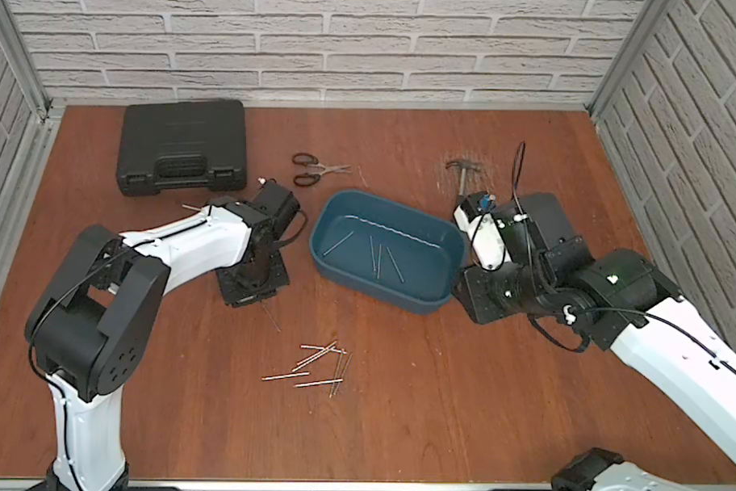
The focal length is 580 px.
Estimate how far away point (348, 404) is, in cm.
85.4
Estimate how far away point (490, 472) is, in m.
0.798
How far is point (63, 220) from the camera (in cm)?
105.1
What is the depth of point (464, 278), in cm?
68.5
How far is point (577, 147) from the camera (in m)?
1.172
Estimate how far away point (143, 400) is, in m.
0.853
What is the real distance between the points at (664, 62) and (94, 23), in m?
1.060
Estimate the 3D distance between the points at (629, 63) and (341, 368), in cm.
81.6
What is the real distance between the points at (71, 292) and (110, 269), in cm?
4.5
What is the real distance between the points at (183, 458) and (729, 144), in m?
0.936
